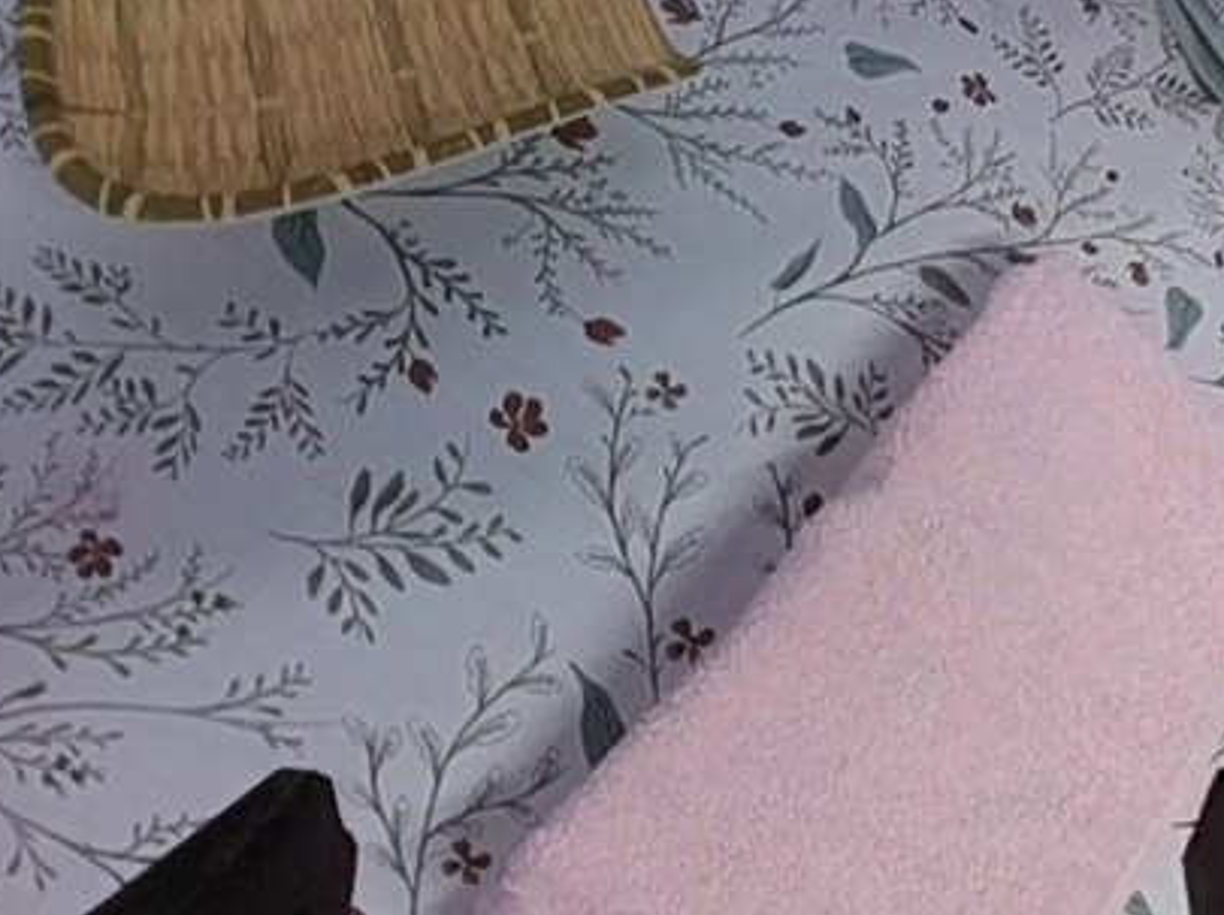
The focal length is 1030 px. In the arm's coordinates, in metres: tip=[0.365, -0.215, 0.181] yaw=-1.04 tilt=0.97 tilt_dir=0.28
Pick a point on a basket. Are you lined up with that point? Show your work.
Basket: pixel (276, 16)
Going straight down, the gripper lands at: (545, 821)
Error right in the image ≈ -0.115 m
Error up in the image ≈ 0.238 m
Image right, in the arm's axes = (cos(yaw), sin(yaw)) = (cos(-1.04), sin(-1.04)) = (0.506, -0.862)
Image up, in the arm's axes = (-sin(yaw), cos(yaw)) = (0.862, 0.506)
Move = error right × image right + error up × image up = -0.115 × (0.506, -0.862) + 0.238 × (0.862, 0.506) = (0.147, 0.220) m
New position = tip + move = (0.365, -0.215) + (0.147, 0.220) = (0.512, 0.005) m
Distance to move = √(0.147² + 0.220²) = 0.265 m
Lined up (within 0.02 m)? 0.265 ≥ 0.02, so no
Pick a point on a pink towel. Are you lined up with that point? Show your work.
Pink towel: pixel (868, 841)
Going straight down, the gripper lands at: (545, 821)
Error right in the image ≈ 0.087 m
Error up in the image ≈ -0.004 m
Image right, in the arm's axes = (cos(yaw), sin(yaw)) = (cos(-1.04), sin(-1.04)) = (0.506, -0.862)
Image up, in the arm's axes = (-sin(yaw), cos(yaw)) = (0.862, 0.506)
Move = error right × image right + error up × image up = 0.087 × (0.506, -0.862) + (-0.004) × (0.862, 0.506) = (0.041, -0.077) m
New position = tip + move = (0.365, -0.215) + (0.041, -0.077) = (0.406, -0.292) m
Distance to move = √(0.041² + (-0.077)²) = 0.087 m
Lined up (within 0.02 m)? 0.087 ≥ 0.02, so no
